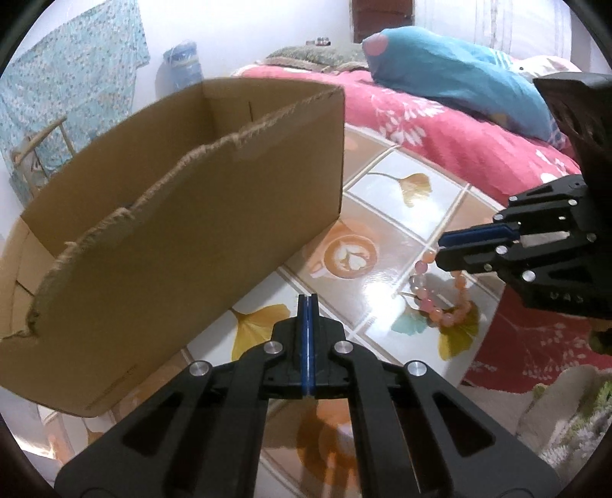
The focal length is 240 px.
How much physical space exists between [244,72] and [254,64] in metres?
0.106

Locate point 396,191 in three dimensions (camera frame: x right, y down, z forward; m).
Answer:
(0.088, -0.052, 0.218)

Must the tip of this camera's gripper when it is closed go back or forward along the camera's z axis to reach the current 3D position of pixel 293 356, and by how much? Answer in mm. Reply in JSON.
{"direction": "back", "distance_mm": 52}

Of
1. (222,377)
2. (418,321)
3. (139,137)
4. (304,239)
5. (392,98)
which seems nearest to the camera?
(222,377)

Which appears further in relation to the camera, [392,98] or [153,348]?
[392,98]

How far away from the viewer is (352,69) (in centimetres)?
52.7

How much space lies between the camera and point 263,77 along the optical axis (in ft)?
0.520

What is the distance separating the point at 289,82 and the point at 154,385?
24.3 centimetres

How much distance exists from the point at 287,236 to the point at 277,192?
40 mm

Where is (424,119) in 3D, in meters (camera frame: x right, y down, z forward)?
(0.175, -0.187, 0.287)

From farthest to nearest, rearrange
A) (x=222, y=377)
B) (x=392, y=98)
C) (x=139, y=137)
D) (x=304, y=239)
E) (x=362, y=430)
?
1. (x=392, y=98)
2. (x=139, y=137)
3. (x=304, y=239)
4. (x=222, y=377)
5. (x=362, y=430)

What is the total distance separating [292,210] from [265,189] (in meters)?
0.032

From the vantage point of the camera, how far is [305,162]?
13.4 centimetres

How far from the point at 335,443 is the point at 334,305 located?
0.093m

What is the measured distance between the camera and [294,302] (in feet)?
0.525

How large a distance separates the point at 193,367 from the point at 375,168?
9.48 inches

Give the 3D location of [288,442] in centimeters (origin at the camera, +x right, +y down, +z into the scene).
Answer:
(-1.1, 11.5, 10.0)

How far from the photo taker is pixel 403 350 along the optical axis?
0.130 m

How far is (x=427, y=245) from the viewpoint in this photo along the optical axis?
180 mm

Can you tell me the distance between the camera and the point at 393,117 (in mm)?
311

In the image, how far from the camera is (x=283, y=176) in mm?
127

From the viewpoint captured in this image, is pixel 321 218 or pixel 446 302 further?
pixel 321 218

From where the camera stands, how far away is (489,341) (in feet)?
0.399

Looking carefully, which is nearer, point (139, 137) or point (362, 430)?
point (362, 430)

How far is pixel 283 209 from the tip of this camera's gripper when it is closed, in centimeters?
5.9

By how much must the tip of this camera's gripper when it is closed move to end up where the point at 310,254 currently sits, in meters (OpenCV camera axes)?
(0.002, -0.026, 0.054)

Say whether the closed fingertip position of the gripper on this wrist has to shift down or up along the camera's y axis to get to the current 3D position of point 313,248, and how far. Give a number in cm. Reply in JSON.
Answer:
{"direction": "up", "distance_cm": 3.1}
